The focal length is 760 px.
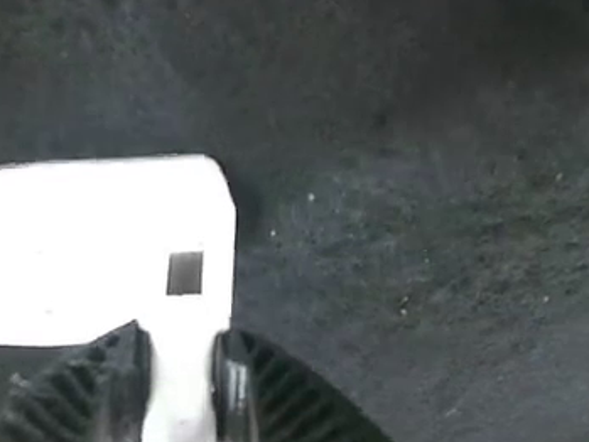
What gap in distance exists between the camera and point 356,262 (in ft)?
0.53

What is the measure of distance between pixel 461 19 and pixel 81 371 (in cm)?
8.2

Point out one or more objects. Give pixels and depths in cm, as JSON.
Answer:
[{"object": "white plug", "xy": [183, 427], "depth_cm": 12.6}]

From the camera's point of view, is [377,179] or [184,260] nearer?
[184,260]

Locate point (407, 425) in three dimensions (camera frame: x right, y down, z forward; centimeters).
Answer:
(3.0, 5.5, 20.8)

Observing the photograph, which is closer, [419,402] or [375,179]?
[375,179]

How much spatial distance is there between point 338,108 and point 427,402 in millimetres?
97

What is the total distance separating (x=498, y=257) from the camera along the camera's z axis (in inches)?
6.63

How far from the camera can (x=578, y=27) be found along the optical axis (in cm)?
13.3

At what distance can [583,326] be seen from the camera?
0.625 feet

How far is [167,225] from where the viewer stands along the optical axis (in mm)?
125

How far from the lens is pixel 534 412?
212 millimetres

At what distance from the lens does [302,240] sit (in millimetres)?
155

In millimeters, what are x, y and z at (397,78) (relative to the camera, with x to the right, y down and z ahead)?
(17, -24, 133)

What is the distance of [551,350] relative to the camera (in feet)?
0.64

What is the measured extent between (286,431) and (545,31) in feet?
0.26

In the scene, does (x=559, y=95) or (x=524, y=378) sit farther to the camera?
(x=524, y=378)
